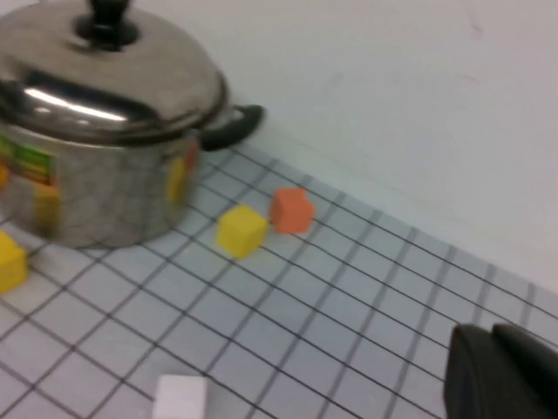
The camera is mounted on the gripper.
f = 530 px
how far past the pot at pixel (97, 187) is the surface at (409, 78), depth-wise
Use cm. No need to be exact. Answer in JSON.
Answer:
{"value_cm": 11}
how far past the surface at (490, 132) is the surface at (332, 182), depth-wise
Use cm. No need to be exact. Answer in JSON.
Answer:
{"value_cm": 12}
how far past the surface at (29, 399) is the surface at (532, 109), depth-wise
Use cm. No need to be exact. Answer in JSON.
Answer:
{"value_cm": 12}
